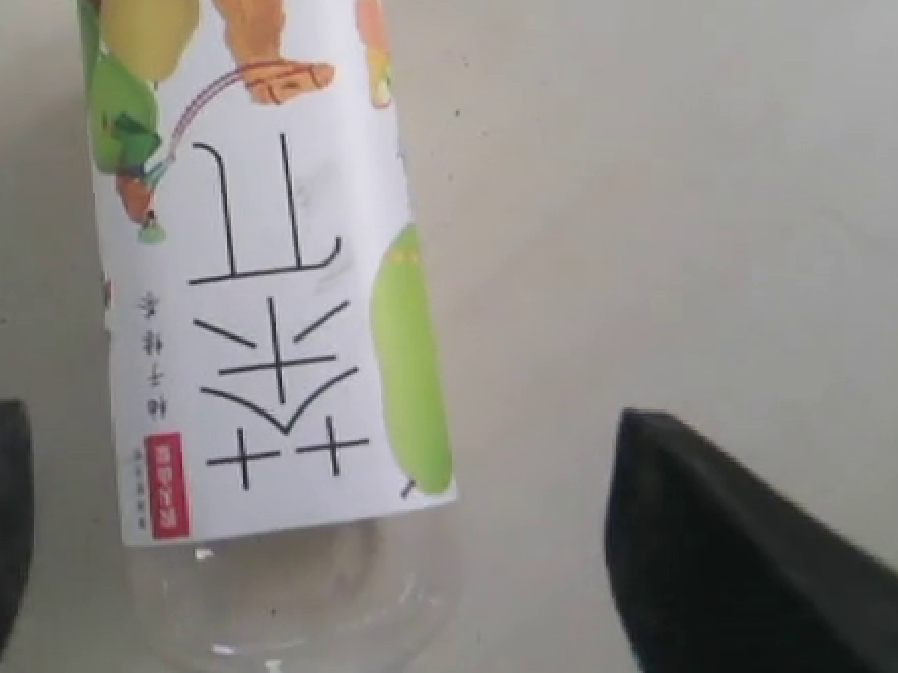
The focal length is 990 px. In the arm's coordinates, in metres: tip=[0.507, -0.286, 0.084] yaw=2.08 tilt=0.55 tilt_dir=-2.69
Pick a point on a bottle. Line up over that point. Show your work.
Bottle: pixel (258, 238)
Spot straight below the gripper: (321, 457)
Gap right in the image ≈ -0.011 m
Gap up in the image ≈ 0.037 m
Image right, in the arm's axes = (cos(yaw), sin(yaw)) = (cos(2.08), sin(2.08)) = (-0.487, 0.873)
Image up, in the arm's axes = (-sin(yaw), cos(yaw)) = (-0.873, -0.487)
Move = gap right × image right + gap up × image up = -0.011 × (-0.487, 0.873) + 0.037 × (-0.873, -0.487) = (-0.027, -0.028) m
Target = tip + move = (0.507, -0.286) + (-0.027, -0.028) = (0.480, -0.314) m
Length of the move = √((-0.027)² + (-0.028)²) = 0.039 m
Already lined up (within 0.02 m)? 0.039 ≥ 0.02, so no
